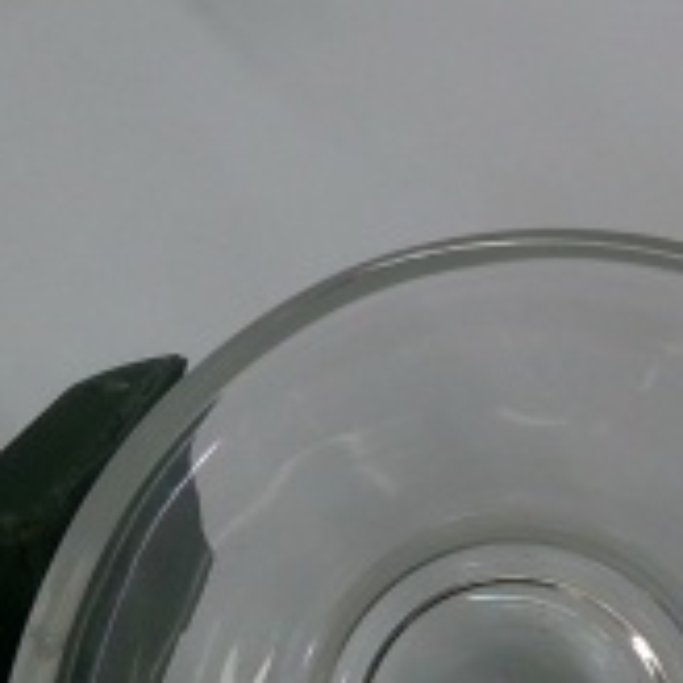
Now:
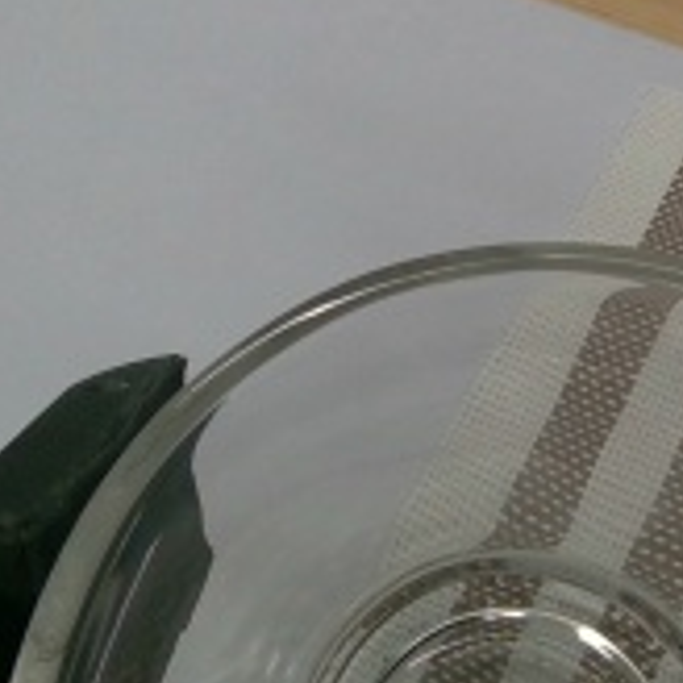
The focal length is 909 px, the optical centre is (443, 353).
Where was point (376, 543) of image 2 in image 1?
out of view
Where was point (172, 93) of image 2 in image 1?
out of view
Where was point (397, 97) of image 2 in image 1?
out of view
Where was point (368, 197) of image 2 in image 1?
out of view
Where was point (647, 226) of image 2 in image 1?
out of view
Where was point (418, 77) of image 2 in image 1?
out of view
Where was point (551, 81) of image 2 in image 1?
out of view
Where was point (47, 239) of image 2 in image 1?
out of view
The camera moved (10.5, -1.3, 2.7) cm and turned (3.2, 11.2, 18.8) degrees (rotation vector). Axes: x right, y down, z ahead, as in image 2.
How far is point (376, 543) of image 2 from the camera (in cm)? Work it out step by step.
In image 1: out of view, so can't triangulate
Depth ~ 13.0 cm
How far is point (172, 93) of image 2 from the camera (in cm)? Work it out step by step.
In image 1: out of view, so can't triangulate
Depth ~ 20.8 cm
